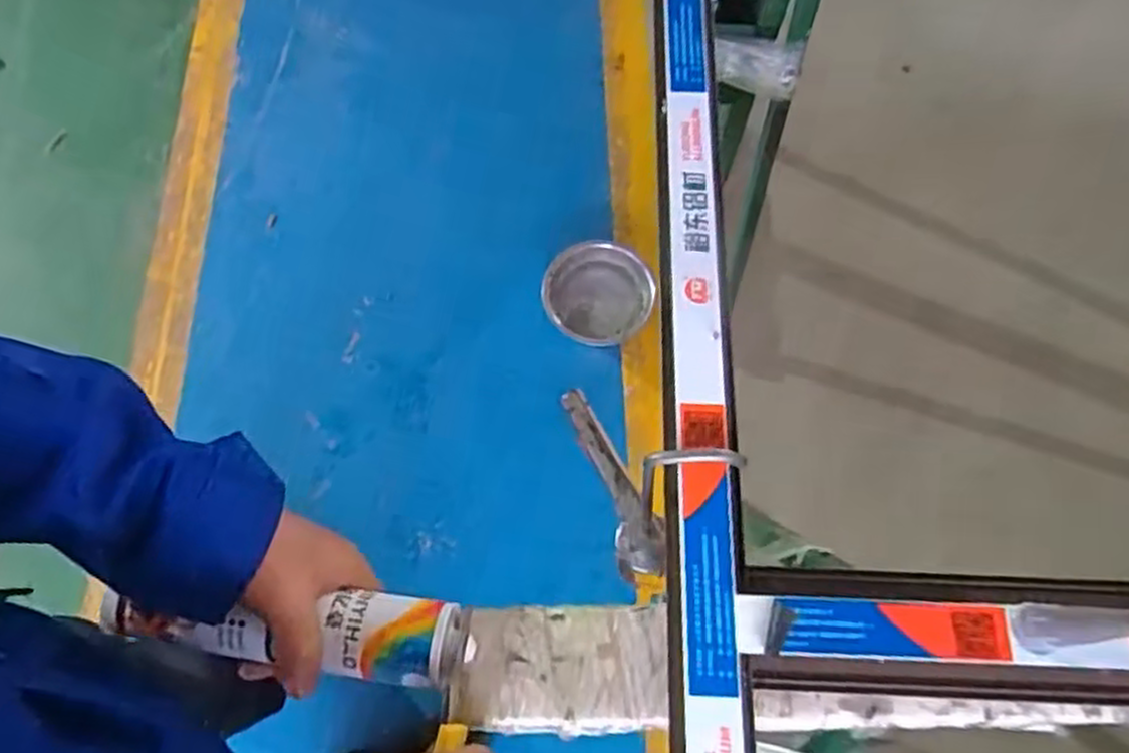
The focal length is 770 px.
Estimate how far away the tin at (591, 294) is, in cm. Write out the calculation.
Edges: (540, 294), (657, 294)
Physical size ~ 21.1 cm
Apparent size = 657 - 540 = 117 px
Distance from the camera = focal length * physical size / apparent size = 770 * 21.1 / 117 = 138.9 cm
